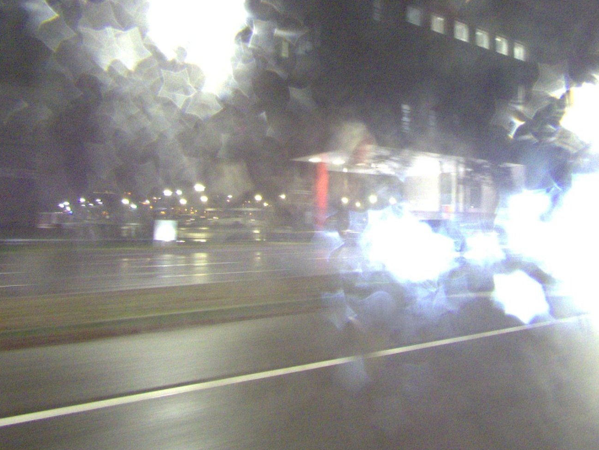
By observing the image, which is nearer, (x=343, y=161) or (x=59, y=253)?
(x=59, y=253)

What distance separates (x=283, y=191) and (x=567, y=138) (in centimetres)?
2684

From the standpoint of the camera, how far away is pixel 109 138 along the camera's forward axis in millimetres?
19101

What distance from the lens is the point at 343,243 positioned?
24.9 metres

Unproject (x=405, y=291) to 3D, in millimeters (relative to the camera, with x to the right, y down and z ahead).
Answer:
(1858, 1121, 7993)

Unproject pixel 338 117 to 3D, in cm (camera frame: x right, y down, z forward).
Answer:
(344, -908, 3938)

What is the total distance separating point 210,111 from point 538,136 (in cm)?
4150

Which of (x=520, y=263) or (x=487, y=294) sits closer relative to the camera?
(x=487, y=294)

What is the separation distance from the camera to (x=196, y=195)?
30056 mm

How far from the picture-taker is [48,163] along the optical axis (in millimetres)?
18661

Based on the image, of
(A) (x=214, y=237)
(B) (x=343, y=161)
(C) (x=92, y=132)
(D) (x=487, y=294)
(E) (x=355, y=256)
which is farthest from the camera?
(B) (x=343, y=161)

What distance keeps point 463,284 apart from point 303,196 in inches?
1646

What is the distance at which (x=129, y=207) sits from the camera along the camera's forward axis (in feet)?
87.7

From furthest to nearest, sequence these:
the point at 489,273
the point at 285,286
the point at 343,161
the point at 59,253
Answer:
the point at 343,161, the point at 59,253, the point at 489,273, the point at 285,286

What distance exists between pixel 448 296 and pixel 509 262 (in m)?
4.39

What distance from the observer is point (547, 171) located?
137 feet

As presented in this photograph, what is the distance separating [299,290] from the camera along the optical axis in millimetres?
7359

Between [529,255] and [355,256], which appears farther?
[355,256]

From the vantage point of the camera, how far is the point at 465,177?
3526 centimetres

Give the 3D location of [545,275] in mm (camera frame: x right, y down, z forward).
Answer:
(5652, 1103, 10402)

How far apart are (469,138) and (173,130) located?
2307 cm

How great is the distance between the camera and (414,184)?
60854mm

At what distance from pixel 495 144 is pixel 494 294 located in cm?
2916
